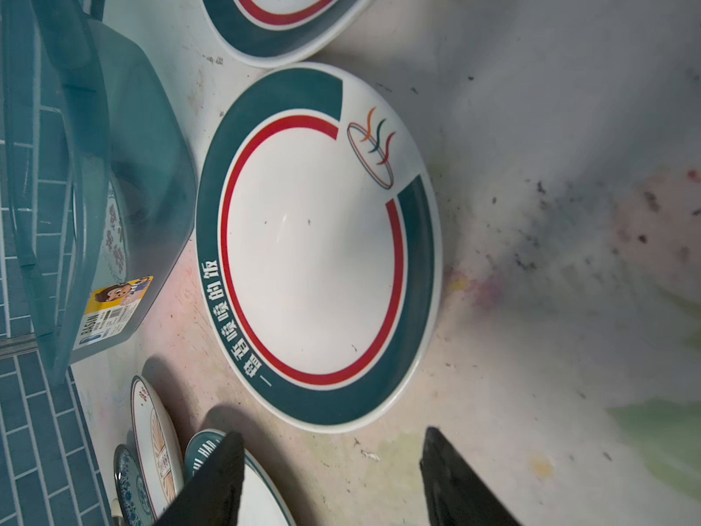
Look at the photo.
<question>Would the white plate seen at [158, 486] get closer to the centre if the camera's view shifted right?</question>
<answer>No</answer>
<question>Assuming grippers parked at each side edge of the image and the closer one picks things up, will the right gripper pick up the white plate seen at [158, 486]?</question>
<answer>No</answer>
